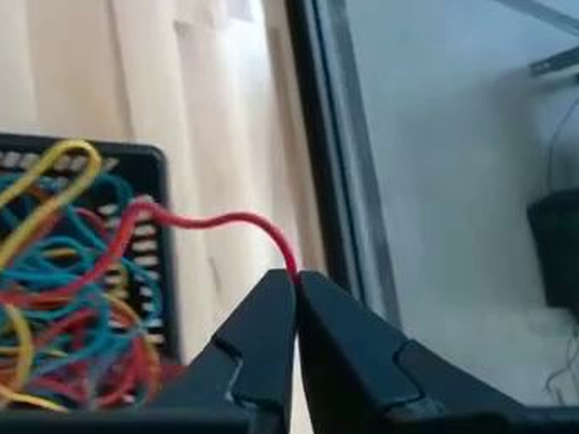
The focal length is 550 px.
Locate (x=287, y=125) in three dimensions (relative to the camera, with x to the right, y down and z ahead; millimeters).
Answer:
(-2, -62, 378)

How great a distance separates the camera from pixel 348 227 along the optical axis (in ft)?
1.25

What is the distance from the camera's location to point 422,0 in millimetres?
2201

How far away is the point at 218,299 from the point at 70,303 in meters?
0.12

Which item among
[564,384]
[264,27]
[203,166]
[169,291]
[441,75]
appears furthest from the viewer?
[564,384]

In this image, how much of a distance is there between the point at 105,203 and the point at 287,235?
149 millimetres

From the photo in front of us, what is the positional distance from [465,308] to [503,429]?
6.935ft

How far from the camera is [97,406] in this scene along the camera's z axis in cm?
20.8

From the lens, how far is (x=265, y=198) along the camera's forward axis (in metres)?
0.35

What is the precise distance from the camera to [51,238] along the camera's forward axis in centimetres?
21.3

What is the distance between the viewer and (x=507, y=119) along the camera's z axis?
8.200 feet

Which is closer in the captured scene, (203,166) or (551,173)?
(203,166)

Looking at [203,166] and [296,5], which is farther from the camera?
[296,5]

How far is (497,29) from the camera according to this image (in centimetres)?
258.7

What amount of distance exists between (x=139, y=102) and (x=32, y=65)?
0.06 metres

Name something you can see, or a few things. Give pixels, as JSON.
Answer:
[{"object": "red band", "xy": [252, 218]}]

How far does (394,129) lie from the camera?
6.341 feet

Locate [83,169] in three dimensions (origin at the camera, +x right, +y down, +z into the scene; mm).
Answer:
(-85, -20, 223)
